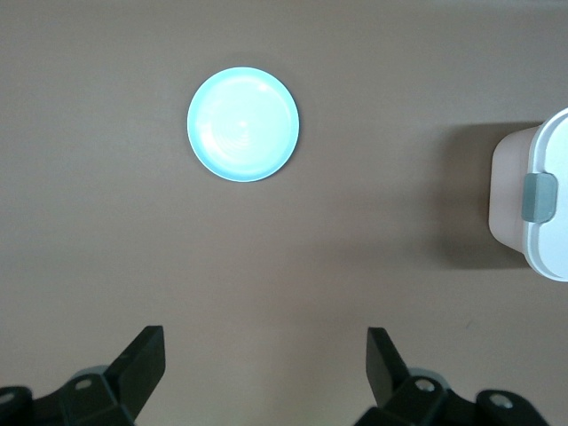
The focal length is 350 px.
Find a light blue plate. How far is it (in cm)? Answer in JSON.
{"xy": [243, 122], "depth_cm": 58.4}
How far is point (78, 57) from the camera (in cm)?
57.3
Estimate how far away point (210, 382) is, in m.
0.659
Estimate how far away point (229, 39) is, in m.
0.568
